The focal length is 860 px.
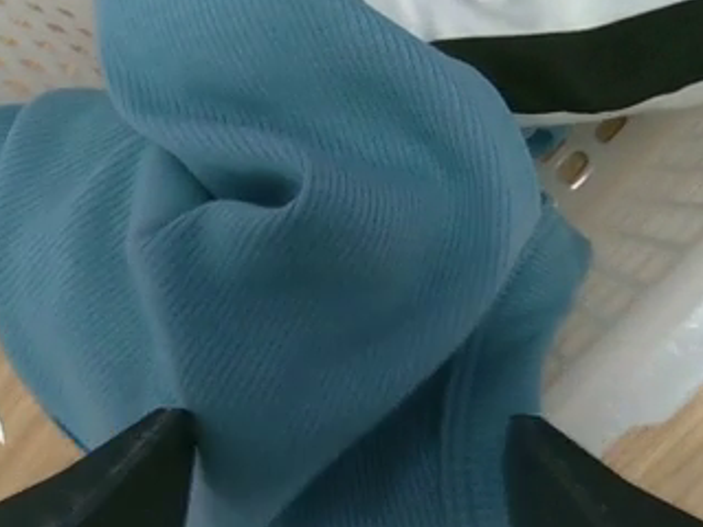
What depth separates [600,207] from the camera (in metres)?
0.24

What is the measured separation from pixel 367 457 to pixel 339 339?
0.03 meters

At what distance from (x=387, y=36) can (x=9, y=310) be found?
0.09 meters

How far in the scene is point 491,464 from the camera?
5.98 inches

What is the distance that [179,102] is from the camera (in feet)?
0.48

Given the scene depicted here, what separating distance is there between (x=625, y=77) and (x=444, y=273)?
2.46 inches

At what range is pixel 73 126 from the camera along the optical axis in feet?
0.55

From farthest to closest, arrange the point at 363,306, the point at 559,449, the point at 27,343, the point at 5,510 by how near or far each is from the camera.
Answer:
the point at 27,343 → the point at 363,306 → the point at 559,449 → the point at 5,510

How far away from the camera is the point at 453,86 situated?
0.453 ft

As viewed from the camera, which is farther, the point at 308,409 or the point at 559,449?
the point at 308,409

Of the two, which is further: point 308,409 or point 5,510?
point 308,409

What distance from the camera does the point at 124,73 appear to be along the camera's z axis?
0.15 metres

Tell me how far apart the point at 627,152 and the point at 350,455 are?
0.14 meters

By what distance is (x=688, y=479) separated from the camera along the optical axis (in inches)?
9.78

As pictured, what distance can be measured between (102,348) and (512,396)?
0.08 m

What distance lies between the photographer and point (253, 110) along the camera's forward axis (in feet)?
0.47

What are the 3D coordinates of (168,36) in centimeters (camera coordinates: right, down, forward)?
(-3.0, -3.7, 14.3)

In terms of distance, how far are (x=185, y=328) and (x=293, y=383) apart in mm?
20

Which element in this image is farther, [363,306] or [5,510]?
[363,306]

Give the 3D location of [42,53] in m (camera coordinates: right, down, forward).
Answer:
(-0.084, -0.056, 0.238)

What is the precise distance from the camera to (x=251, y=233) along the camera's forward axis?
0.14 m

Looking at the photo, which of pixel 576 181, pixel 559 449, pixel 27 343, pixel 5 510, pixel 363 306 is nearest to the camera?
pixel 5 510

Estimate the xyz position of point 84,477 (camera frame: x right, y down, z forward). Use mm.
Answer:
(-34, 27, 108)
